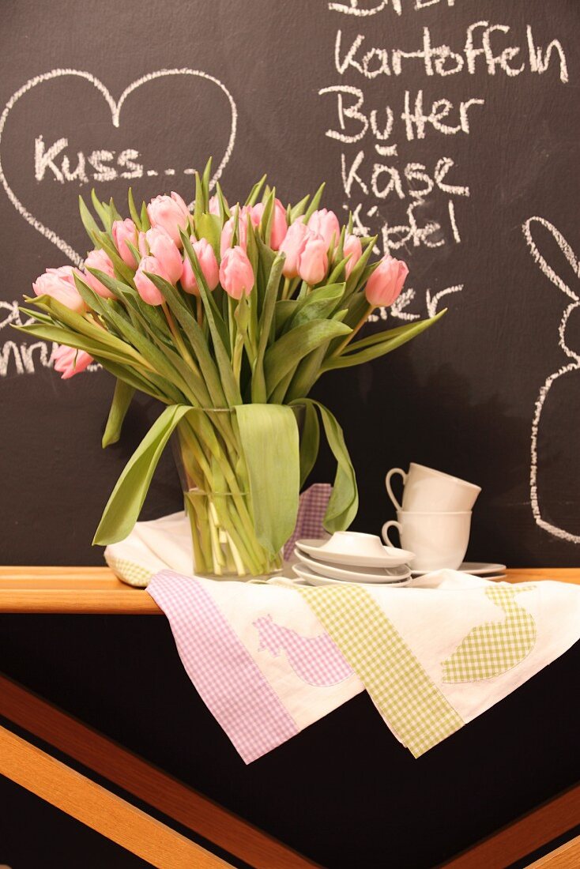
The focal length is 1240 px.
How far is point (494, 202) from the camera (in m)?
1.698
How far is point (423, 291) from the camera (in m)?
1.695
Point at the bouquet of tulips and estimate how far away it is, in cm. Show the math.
Location: (224, 353)
Edges: (197, 175), (266, 572)
Size in the image = sqrt((266 - 197)^2 + (572 - 175)^2) = 403 px
Real size: about 46.4 cm
Distance from the camera = focal length * real size / size in the image = 1240 * 46.4 / 403 = 142.8 cm
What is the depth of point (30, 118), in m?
1.713
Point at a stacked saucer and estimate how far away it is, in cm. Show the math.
Location: (352, 562)
Edges: (296, 558), (408, 564)
Size in the image = sqrt((408 - 296)^2 + (564 - 558)^2) = 112 px
Real size: about 12.4 cm
Distance from the camera = focal length * real size / size in the image = 1240 * 12.4 / 112 = 137.3 cm
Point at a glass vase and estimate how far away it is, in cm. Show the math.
Location: (219, 497)
Edges: (198, 410), (239, 575)
Size in the image = sqrt((239 - 198)^2 + (575 - 410)^2) = 170 px
Real size: about 19.8 cm
Distance from the camera = focal length * real size / size in the image = 1240 * 19.8 / 170 = 144.4 cm
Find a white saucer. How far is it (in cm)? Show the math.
Location: (355, 559)
Edges: (299, 548), (414, 557)
Size in the image = sqrt((414 - 299)^2 + (557 - 548)^2) = 115 px
Real size: about 12.9 cm
Distance from the camera = focal length * real size / size in the image = 1240 * 12.9 / 115 = 139.1 cm
